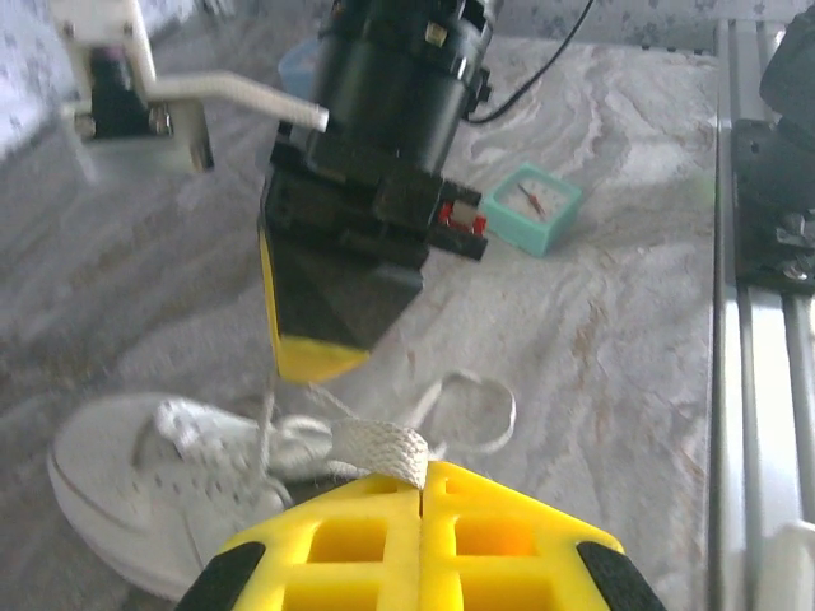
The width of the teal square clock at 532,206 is 6.9 centimetres.
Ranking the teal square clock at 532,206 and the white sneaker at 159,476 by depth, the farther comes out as the teal square clock.
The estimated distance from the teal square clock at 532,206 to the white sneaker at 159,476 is 31.7 centimetres.
